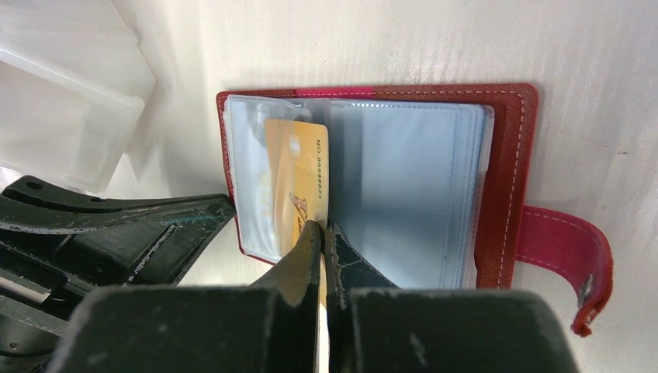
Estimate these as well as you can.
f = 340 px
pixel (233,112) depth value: 18.0cm
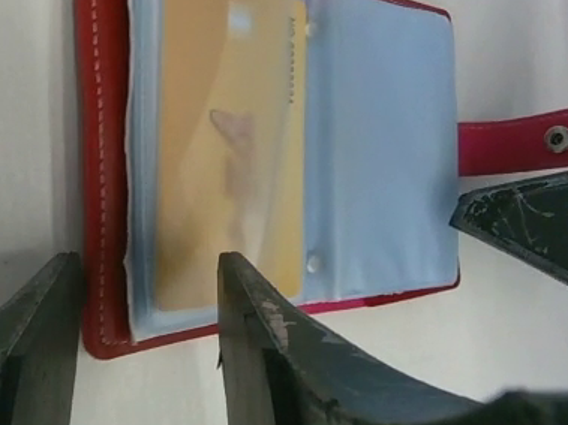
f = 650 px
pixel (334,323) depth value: 21.6cm
